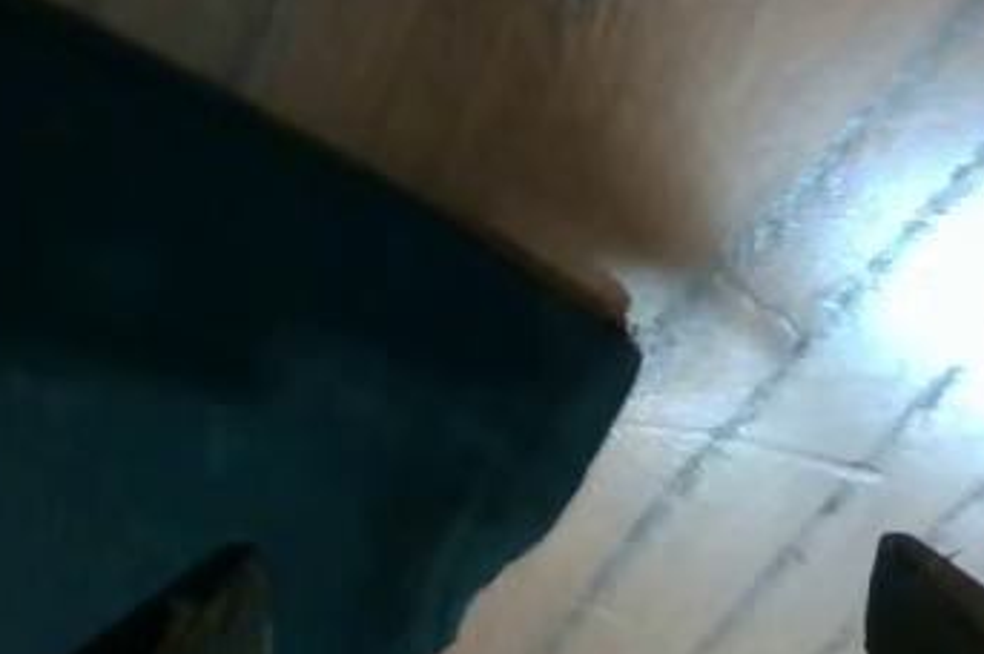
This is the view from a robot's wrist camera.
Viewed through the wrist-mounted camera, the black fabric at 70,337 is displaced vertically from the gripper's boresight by 19 millimetres up.
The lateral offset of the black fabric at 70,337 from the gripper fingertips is 58 millimetres to the left.
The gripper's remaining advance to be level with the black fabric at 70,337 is 23 millimetres.
